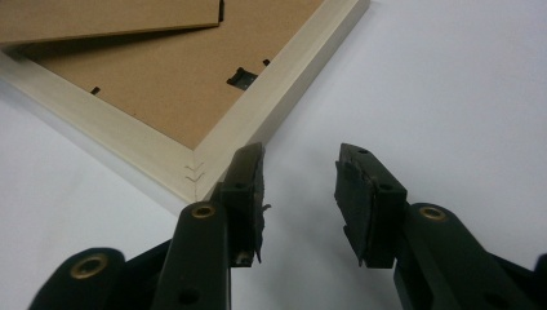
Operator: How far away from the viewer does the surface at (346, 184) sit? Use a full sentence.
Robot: The z-distance from the camera to the surface at (346, 184) is 9.4 cm.
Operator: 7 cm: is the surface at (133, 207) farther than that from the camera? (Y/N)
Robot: Y
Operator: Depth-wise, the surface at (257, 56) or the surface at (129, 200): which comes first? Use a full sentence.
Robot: Comparing how far the surface at (257, 56) and the surface at (129, 200) are from the camera, the nearer is the surface at (129, 200).
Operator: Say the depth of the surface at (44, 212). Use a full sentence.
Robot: The distance from the camera to the surface at (44, 212) is 16.3 cm.
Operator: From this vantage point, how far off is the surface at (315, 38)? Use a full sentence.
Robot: From the viewpoint of this photo, the surface at (315, 38) is 17.9 cm away.
